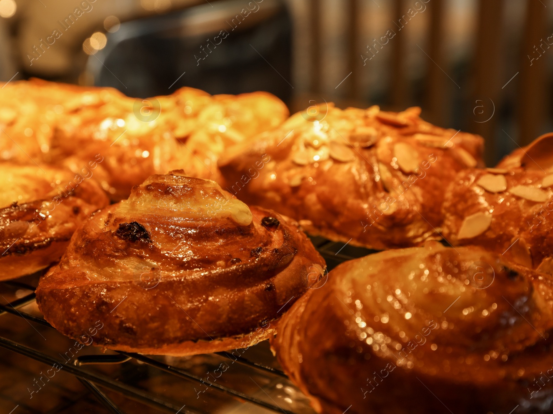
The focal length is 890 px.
Query: Estimate depth: the almond topped bun located at (96, 129). (Unit: inches)
Result: That's 16.4 inches.
Query: Is the spiral swirl pastry located at (178, 270) more distant from the camera than 29 inches?
Result: No.
Query: In this picture, how far from the camera is the point at (451, 215) (inches)?
Result: 13.5 inches from the camera.
Query: For the point at (14, 122) and the point at (521, 312), which is farther from the camera?
Result: That would be the point at (14, 122).
Query: Camera-to-point at (414, 206) range (inches)?
Result: Somewhere near 13.8 inches.
